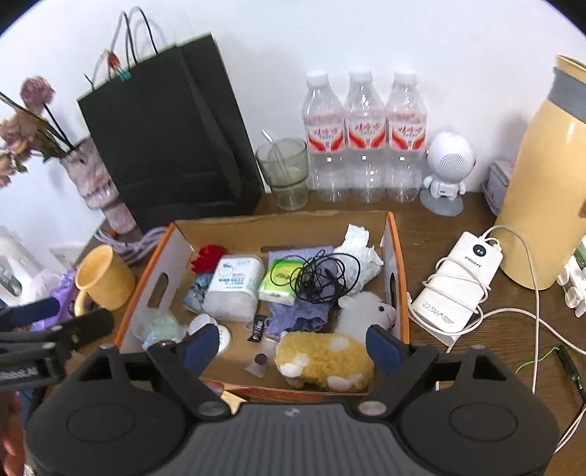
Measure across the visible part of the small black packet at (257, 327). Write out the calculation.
Real size ~ 3.5 cm
Edges: (253, 341), (262, 315)
Size in pixels = sqrt((262 - 253)**2 + (341 - 315)**2) = 28 px
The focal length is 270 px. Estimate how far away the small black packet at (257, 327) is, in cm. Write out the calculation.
Depth = focal length * real size / size in pixels = 270 * 3.5 / 28 = 33.8 cm
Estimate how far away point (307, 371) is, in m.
0.243
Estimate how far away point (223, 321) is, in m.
0.351
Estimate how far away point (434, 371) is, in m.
0.079
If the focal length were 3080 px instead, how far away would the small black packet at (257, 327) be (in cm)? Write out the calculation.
Depth = focal length * real size / size in pixels = 3080 * 3.5 / 28 = 385.0 cm
